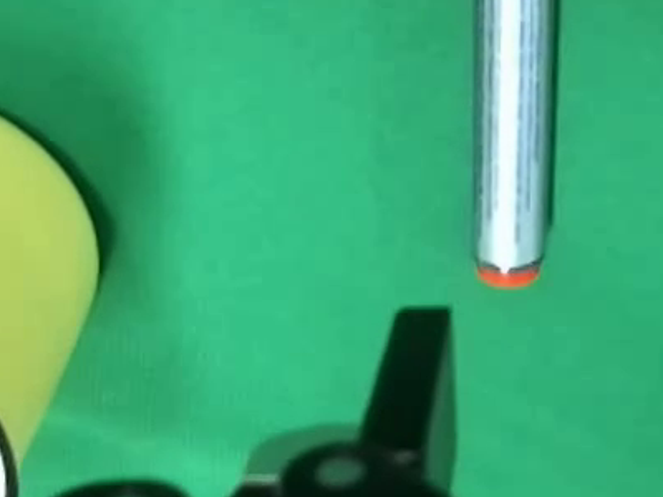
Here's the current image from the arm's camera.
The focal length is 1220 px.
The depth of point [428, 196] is 309 mm.
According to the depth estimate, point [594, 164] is 298 mm from the camera.
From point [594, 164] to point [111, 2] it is 120 mm.
